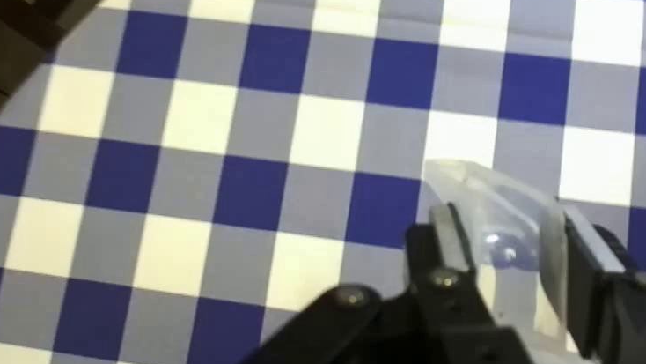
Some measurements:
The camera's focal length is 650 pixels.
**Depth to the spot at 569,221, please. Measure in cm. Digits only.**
15.3

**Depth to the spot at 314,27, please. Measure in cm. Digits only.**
42.1

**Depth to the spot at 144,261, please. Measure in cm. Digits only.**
41.0

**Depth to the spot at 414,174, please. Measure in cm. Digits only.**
39.1

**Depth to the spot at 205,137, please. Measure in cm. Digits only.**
41.9

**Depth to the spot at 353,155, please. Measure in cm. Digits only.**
40.0

